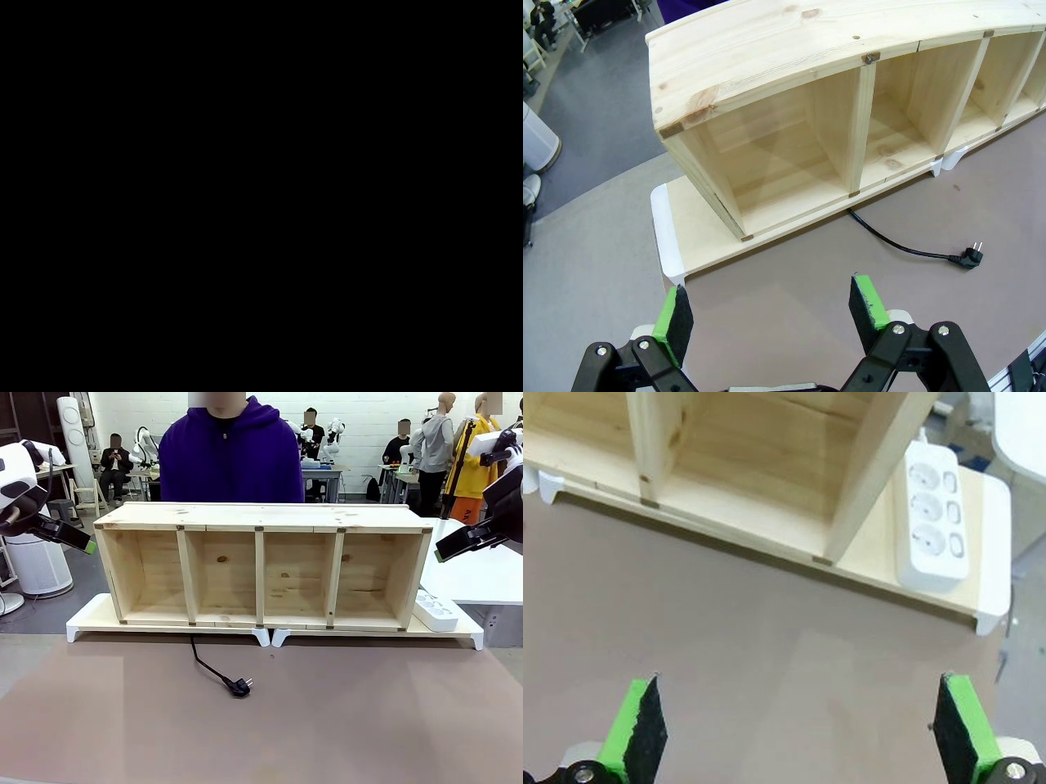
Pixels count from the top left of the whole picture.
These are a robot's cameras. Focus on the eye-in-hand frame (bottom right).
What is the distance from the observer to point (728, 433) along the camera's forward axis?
54.7 cm

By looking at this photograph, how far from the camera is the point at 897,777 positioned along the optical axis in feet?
1.64

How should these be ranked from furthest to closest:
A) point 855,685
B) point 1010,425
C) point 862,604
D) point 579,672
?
point 1010,425 > point 862,604 > point 855,685 > point 579,672

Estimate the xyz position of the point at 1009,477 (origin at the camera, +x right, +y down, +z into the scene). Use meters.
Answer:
(0.900, -0.429, 1.854)

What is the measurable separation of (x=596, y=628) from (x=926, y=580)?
34.9cm

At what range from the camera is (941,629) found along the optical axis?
576 millimetres

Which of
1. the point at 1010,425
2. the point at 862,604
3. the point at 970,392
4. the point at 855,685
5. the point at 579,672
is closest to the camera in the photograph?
the point at 579,672

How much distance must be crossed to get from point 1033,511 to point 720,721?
5.695 feet

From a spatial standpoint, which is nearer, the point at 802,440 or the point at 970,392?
the point at 802,440

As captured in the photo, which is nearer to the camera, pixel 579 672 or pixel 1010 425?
pixel 579 672

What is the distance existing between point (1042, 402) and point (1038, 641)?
1.06m

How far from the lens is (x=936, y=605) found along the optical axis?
58.6 cm

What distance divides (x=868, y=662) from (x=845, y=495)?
0.606ft

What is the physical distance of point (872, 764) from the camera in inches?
19.81

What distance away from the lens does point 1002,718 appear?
1.50m

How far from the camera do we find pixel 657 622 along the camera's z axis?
0.52 meters

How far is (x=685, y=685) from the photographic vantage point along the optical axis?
1.651ft

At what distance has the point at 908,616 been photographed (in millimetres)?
575

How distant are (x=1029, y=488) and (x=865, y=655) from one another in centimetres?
165.4

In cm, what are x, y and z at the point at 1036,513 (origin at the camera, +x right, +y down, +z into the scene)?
(99.6, -27.8, 181.1)

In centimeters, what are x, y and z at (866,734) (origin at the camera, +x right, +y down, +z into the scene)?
(8.6, 15.5, 51.4)

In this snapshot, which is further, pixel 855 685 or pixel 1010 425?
pixel 1010 425

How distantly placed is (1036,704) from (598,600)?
4.935 ft
